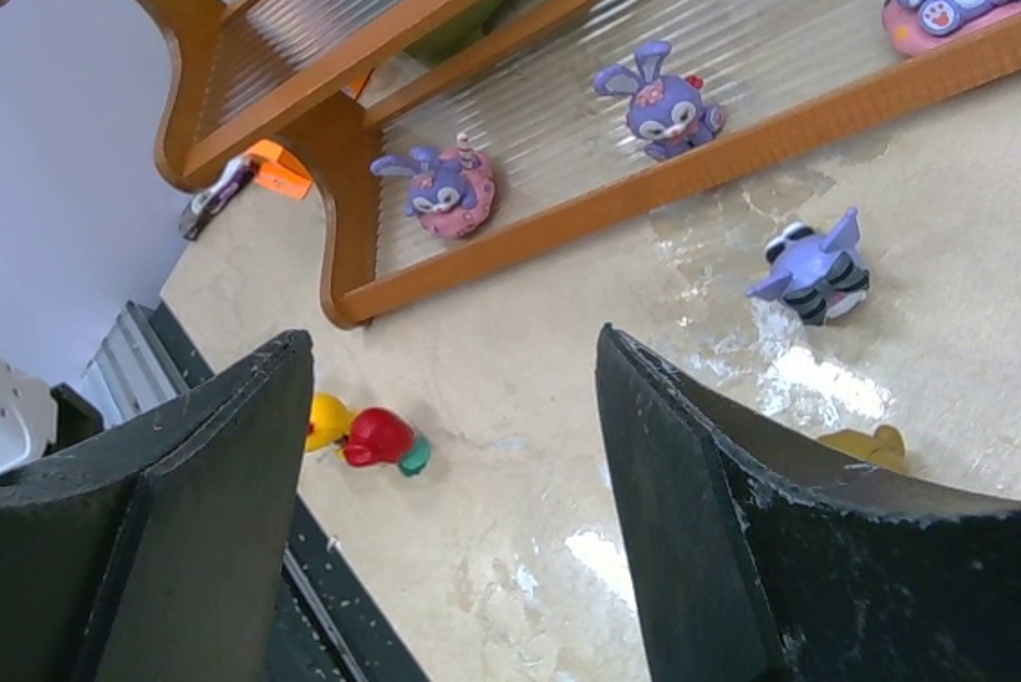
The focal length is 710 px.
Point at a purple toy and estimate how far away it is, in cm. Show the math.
Position in the image: (669, 116)
Endpoints: (629, 127), (691, 76)
Size in the image = √((691 - 629)² + (127 - 76)²) = 80 px
Actual size ≈ 3.9 cm
Distance = focal length · actual size / size in the image = 710 · 3.9 / 80 = 34.6 cm
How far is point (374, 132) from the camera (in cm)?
56.5
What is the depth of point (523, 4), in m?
0.526
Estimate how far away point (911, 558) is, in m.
0.048
